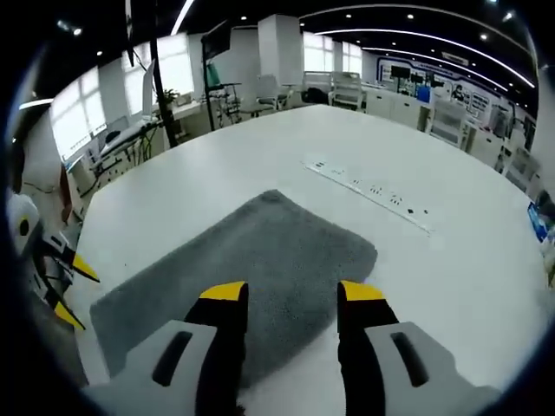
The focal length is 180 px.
Which one is more distant from the lens: the spot at pixel (414,87) or the spot at pixel (180,242)?
Options: the spot at pixel (414,87) | the spot at pixel (180,242)
the spot at pixel (414,87)
At what distance from the camera does the spot at pixel (331,279) appear?
Options: 38.8 cm | 18.0 cm
18.0 cm
Let me know whether the spot at pixel (416,285) is farther from the camera than 8 cm.
Options: Yes | No
Yes
Work out how far the spot at pixel (295,132) is from the camera's viewpoint.
Options: 53.7 cm | 123.2 cm | 81.4 cm
53.7 cm
